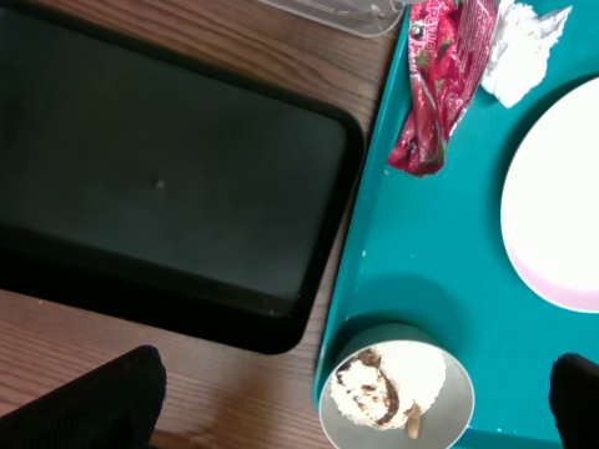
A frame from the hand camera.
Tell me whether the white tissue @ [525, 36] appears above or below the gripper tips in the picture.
Above
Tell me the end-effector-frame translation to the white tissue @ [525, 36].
Right by 10.2cm / up by 6.8cm / forward by 20.2cm
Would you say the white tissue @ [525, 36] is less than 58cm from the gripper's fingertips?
Yes
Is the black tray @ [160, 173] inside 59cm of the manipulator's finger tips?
Yes
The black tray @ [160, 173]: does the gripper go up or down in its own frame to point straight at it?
Down
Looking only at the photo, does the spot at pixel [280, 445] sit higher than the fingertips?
No
